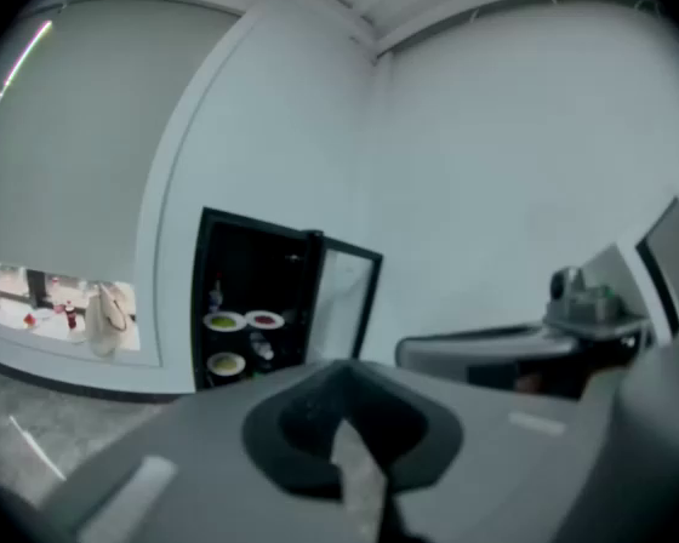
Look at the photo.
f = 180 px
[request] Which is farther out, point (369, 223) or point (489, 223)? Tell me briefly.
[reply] Looks like point (369, 223).
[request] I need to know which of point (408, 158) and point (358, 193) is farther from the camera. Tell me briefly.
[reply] Probably point (358, 193).
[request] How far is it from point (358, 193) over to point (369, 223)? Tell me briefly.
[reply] Looks like 22.5 cm.
